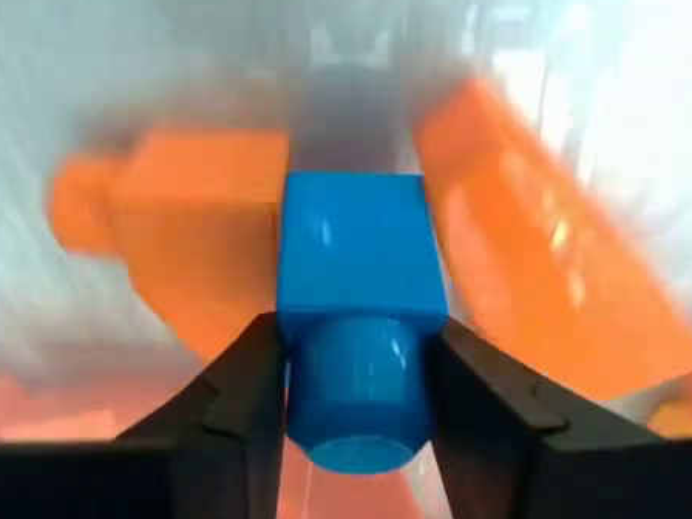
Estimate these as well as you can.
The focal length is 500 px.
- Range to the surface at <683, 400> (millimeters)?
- about 195 mm
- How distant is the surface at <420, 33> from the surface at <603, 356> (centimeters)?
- about 9.7 cm
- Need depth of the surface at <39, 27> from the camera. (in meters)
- about 0.111 m
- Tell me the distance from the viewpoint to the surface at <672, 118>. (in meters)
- about 0.130 m
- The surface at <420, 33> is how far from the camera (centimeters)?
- about 11.5 cm
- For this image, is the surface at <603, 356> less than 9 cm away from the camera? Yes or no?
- no
